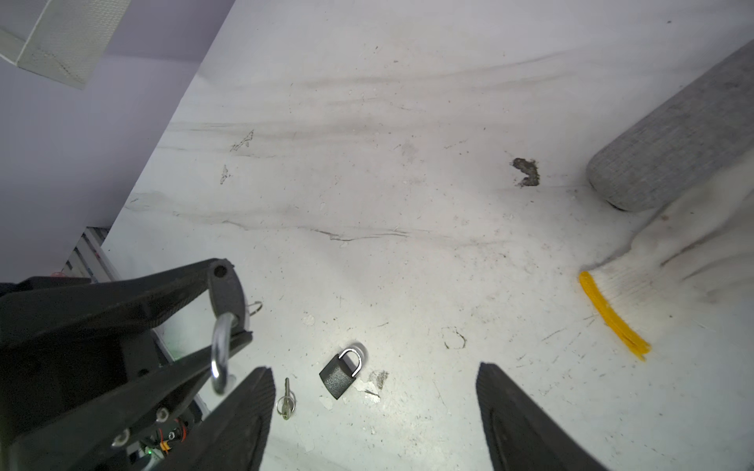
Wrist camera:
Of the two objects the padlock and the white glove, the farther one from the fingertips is the white glove.
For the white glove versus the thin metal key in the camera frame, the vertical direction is up.
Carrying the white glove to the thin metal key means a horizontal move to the left in the frame.
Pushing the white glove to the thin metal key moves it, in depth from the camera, farther
